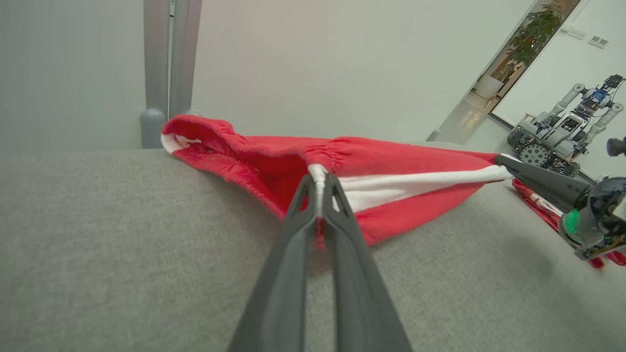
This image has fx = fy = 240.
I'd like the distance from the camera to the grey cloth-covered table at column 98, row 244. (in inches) 4.7 inches
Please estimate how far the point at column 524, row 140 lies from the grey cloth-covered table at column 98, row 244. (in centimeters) 308.2 centimeters
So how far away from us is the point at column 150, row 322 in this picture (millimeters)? 101 millimeters
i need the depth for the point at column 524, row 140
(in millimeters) 2273 millimeters
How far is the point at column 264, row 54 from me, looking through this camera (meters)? 0.453 meters
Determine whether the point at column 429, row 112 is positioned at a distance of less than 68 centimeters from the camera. no
